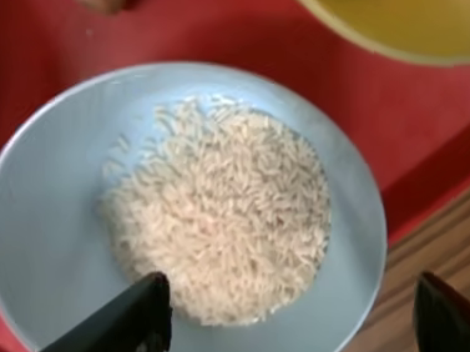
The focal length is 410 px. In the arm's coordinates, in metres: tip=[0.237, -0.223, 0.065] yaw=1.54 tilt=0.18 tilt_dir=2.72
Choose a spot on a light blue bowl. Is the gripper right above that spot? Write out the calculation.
Light blue bowl: pixel (45, 235)
Going straight down, the gripper lands at: (281, 190)
Error right in the picture ≈ -0.082 m
Error up in the picture ≈ -0.009 m
Picture right, in the arm's axes = (cos(yaw), sin(yaw)) = (cos(1.54), sin(1.54)) = (0.031, 1.000)
Picture up, in the arm's axes = (-sin(yaw), cos(yaw)) = (-1.000, 0.031)
Move = error right · picture right + error up · picture up = -0.082 · (0.031, 1.000) + (-0.009) · (-1.000, 0.031) = (0.006, -0.082) m
Target = tip + move = (0.237, -0.223) + (0.006, -0.082) = (0.243, -0.305) m
Length of the move = √(0.006² + (-0.082)²) = 0.082 m
Lined up (within 0.02 m)? 0.082 ≥ 0.02, so no
